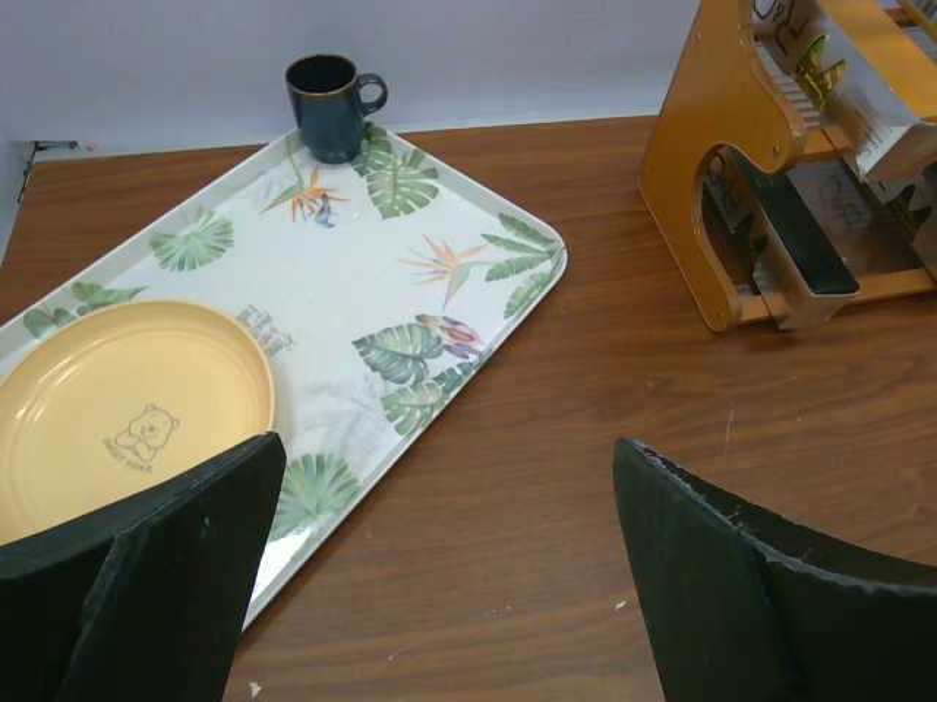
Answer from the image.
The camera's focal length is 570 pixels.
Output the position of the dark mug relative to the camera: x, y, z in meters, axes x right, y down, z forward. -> (-0.142, -0.254, 0.524)
